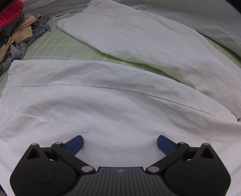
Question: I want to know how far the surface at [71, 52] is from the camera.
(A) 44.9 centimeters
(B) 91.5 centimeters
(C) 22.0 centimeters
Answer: C

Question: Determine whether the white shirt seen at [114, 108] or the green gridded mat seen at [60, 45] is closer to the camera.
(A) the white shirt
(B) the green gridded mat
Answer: A

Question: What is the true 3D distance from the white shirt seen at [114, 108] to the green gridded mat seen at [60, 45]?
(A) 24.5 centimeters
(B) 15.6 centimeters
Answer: A

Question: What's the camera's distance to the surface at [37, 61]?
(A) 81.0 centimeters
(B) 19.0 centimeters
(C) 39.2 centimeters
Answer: B

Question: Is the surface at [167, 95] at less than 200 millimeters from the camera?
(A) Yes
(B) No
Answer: A

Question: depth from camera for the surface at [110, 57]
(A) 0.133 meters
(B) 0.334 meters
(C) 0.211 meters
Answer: C

